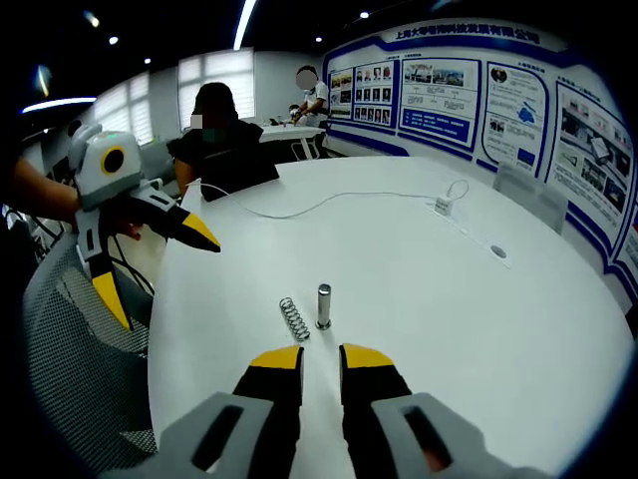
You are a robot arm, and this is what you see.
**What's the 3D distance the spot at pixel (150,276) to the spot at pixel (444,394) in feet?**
6.2 ft

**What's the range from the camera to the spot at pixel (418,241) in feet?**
1.1 ft

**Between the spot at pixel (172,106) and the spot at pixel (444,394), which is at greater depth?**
the spot at pixel (172,106)

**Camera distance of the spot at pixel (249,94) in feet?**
10.7 ft

